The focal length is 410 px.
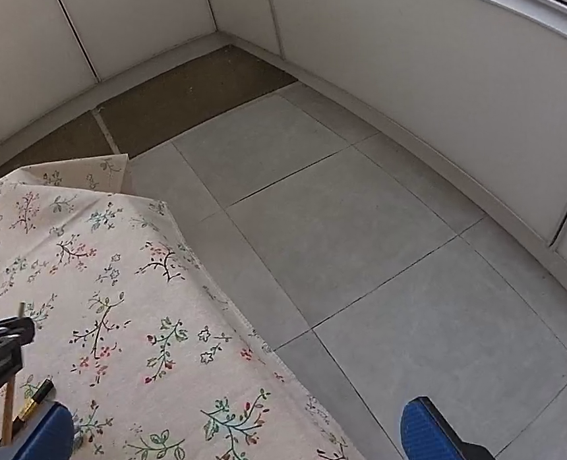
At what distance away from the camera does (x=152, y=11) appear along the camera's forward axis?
3.386ft

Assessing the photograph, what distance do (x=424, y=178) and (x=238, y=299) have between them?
0.410m

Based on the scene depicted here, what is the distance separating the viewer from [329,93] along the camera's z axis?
911mm

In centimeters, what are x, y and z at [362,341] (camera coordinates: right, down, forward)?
(11.1, 15.0, 53.8)

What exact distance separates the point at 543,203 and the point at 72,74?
117.1cm

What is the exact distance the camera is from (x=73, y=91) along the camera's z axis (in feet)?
3.442

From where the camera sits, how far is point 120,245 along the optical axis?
355 millimetres

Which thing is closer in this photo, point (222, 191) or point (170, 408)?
point (170, 408)

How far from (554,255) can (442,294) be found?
7.41 inches

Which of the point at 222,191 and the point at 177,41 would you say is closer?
the point at 222,191

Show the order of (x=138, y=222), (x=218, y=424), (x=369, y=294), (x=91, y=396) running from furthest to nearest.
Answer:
(x=369, y=294), (x=138, y=222), (x=91, y=396), (x=218, y=424)

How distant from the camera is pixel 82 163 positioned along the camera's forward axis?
1.789 ft

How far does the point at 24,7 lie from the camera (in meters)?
0.804

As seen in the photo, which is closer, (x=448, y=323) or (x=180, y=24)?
(x=448, y=323)

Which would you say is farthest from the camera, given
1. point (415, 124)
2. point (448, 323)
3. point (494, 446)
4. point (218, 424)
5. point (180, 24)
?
point (180, 24)

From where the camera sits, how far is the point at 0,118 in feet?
3.114

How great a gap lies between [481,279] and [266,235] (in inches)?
14.20

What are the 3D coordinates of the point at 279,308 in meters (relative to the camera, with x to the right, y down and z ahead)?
(-0.005, 0.115, 0.591)

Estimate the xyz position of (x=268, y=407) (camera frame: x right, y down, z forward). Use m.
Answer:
(-0.008, 0.111, 0.239)

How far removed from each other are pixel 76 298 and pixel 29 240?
5.11 inches

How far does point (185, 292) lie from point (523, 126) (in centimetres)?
45.3

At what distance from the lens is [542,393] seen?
0.442 meters

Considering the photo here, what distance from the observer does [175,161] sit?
2.859 ft
